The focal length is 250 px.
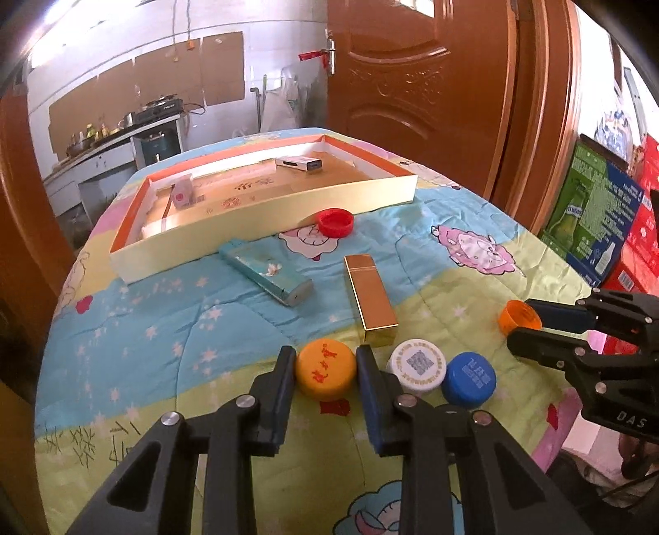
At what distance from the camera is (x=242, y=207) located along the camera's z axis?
0.178 metres

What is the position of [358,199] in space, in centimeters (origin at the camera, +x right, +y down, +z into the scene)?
(2.9, -8.1, 22.3)

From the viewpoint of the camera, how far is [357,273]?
0.149 metres

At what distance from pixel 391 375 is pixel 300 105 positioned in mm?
1694

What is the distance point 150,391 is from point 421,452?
0.134 metres

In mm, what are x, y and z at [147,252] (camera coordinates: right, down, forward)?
(-139, -27, 158)

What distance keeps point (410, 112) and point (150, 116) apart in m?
1.449

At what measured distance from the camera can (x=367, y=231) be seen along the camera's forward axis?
21.0 centimetres

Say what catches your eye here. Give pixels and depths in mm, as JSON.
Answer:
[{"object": "quilted table cover", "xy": [165, 329], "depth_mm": 137}, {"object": "teal case", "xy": [266, 274], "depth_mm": 160}, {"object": "blue cap", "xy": [468, 379], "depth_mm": 103}, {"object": "gold box", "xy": [370, 296], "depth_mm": 137}, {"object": "red cap", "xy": [336, 222], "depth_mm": 212}, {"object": "brown door", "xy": [433, 91], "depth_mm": 486}]

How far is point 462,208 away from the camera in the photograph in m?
0.257

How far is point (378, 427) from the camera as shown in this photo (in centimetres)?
7.1

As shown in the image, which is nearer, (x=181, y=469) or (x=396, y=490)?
(x=181, y=469)

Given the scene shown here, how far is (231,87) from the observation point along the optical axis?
4.705 ft

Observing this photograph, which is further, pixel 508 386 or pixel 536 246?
pixel 536 246

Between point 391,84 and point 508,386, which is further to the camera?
point 391,84

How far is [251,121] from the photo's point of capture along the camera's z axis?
1.665 m

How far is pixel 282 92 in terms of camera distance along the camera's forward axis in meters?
1.116

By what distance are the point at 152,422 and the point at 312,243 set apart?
0.550 ft
